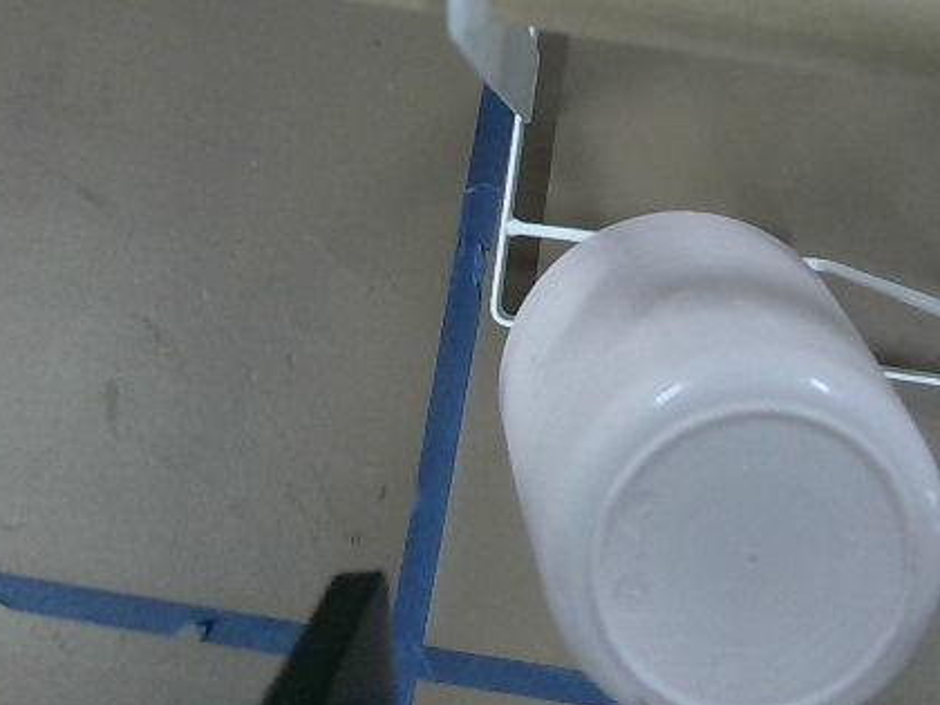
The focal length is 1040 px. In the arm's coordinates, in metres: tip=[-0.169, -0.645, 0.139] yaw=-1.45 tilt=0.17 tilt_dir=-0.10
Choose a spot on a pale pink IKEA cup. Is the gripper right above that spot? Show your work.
Pale pink IKEA cup: at (724, 551)
Where the gripper would land: (698, 589)
Gap right in the image: about 0.001 m
Gap up in the image: about 0.011 m
Image right, in the arm's axes = (cos(yaw), sin(yaw)) = (cos(-1.45), sin(-1.45)) = (0.121, -0.993)
Image up, in the arm's axes = (-sin(yaw), cos(yaw)) = (0.993, 0.121)
Move = gap right * image right + gap up * image up = 0.001 * (0.121, -0.993) + 0.011 * (0.993, 0.121) = (0.011, 0.000) m
Goal = tip + move = (-0.169, -0.645) + (0.011, 0.000) = (-0.158, -0.645) m
Length of the move = sqrt(0.011^2 + 0.000^2) = 0.011 m
Lined up (within 0.02 m)? 0.011 < 0.02, so yes
